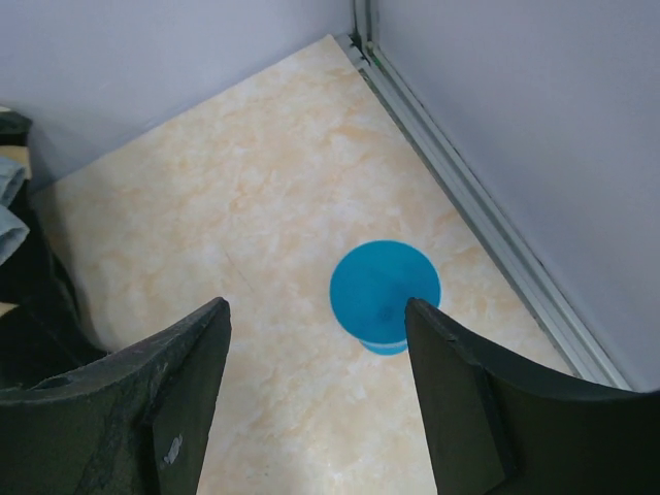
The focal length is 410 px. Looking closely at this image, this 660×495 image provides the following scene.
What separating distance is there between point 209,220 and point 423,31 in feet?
1.16

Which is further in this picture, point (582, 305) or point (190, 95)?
point (190, 95)

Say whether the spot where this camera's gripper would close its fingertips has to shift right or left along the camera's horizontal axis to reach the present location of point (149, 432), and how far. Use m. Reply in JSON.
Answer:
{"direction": "left", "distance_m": 0.032}

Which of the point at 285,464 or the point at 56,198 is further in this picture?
the point at 56,198

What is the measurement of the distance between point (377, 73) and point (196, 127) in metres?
0.28

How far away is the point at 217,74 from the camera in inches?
22.61

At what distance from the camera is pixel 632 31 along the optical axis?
9.70 inches

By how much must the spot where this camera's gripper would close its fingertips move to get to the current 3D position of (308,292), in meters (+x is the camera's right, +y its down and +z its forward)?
(-0.022, 0.030, 0.338)

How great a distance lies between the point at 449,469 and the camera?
100mm

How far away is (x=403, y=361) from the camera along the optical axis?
44.9 centimetres

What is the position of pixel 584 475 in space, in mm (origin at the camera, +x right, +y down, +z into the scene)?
(35, 31, 54)

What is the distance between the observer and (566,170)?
370mm

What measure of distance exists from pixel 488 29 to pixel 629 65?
0.15m

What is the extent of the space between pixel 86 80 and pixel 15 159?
0.410 feet

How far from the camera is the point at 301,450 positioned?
1.429ft

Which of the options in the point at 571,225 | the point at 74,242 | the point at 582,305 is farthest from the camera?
the point at 74,242

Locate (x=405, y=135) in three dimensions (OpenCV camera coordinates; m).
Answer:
(0.102, -0.155, 0.544)

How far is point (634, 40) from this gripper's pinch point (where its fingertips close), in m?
0.26

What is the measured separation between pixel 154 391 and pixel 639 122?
1.093 feet

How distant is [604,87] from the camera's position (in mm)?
284

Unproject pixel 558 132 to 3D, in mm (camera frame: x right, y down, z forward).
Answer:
(202, -105, 353)

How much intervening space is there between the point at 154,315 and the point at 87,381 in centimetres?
46.7

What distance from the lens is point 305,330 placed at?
18.65 inches

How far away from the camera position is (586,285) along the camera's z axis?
1.450 feet

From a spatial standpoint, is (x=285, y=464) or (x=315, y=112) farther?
(x=315, y=112)

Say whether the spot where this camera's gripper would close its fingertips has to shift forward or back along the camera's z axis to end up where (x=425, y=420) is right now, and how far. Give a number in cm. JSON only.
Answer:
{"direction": "back", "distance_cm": 2.6}

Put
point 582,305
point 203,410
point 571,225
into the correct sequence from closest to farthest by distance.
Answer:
point 203,410 → point 571,225 → point 582,305
